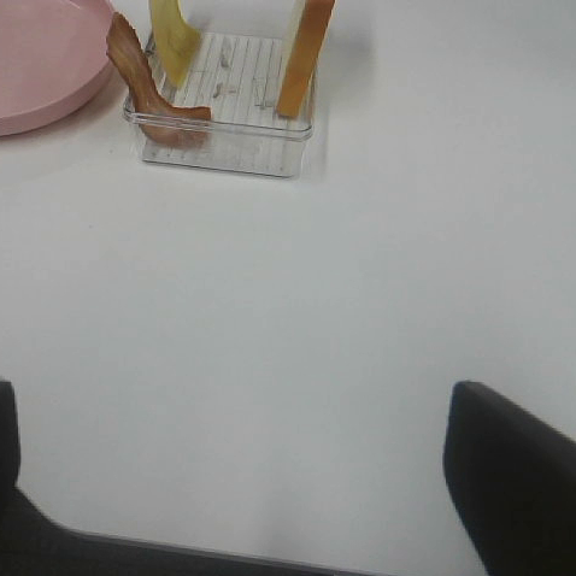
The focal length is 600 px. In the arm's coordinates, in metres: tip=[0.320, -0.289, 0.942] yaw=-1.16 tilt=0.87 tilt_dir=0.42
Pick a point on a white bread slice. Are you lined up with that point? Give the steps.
White bread slice: pixel (301, 45)
Going straight down, the gripper lands at: (230, 533)
Offset right in the picture ≈ 0.051 m
Offset up in the picture ≈ 0.314 m
Picture right, in the arm's axes = (cos(yaw), sin(yaw)) = (cos(-1.16), sin(-1.16)) = (0.399, -0.917)
Picture up, in the arm's axes = (-sin(yaw), cos(yaw)) = (0.917, 0.399)
Move = offset right · picture right + offset up · picture up = 0.051 · (0.399, -0.917) + 0.314 · (0.917, 0.399) = (0.308, 0.079) m
New position = tip + move = (0.320, -0.289) + (0.308, 0.079) = (0.628, -0.210) m
Distance to move = √(0.308² + 0.079²) = 0.318 m
Lined up (within 0.02 m)? 0.318 ≥ 0.02, so no
